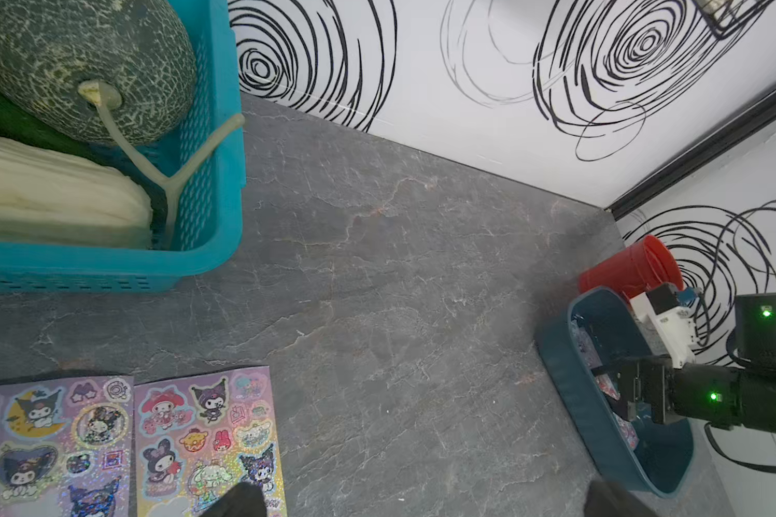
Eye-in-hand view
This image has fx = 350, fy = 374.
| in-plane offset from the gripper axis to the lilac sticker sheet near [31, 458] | left: 23 cm, down: 8 cm |
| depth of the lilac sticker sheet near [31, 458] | 20 cm |
